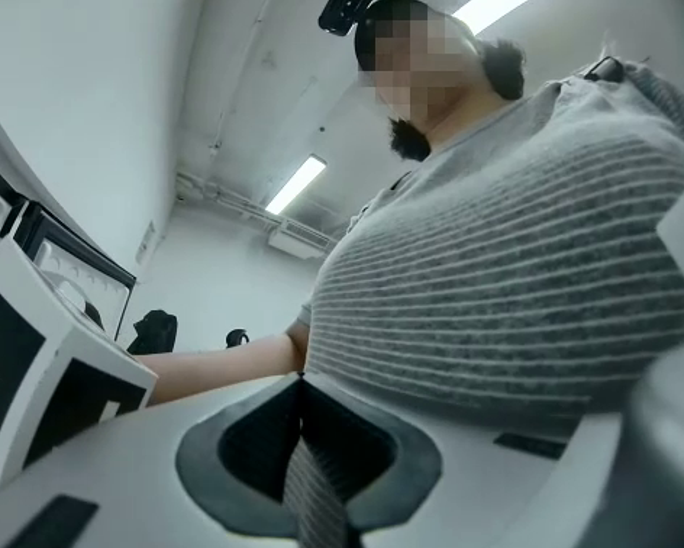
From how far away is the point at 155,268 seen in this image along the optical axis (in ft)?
8.088

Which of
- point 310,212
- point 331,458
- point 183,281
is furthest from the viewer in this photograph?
point 310,212

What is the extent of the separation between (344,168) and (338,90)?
1048 millimetres

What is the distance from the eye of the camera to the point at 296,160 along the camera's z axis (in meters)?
2.473

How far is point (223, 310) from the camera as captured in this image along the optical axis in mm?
3037

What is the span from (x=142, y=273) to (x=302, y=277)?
268.5 centimetres

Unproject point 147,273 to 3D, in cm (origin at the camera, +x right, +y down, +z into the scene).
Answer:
(-274.5, 0.6, 237.0)

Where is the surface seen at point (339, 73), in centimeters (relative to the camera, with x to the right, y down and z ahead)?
(6.3, -175.5, 153.7)

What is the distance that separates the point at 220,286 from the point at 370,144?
114.02 inches

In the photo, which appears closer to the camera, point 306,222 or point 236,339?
point 236,339

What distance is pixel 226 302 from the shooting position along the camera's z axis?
3090 mm

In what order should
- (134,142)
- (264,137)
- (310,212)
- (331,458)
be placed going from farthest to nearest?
(310,212)
(264,137)
(134,142)
(331,458)

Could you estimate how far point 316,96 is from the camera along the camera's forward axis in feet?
5.712

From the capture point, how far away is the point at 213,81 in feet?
4.377

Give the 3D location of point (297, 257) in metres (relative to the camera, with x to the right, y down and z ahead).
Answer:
(-0.834, -0.318, 4.109)

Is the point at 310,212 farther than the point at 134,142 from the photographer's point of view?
Yes

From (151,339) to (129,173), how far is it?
53.75 inches

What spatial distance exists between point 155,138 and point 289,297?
121.76 inches

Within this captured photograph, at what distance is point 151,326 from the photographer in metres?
1.342

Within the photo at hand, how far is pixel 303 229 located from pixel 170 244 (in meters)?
2.124

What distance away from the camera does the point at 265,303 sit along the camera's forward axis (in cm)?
351.9

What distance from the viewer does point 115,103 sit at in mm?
606

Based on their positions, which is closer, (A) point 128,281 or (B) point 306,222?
(A) point 128,281
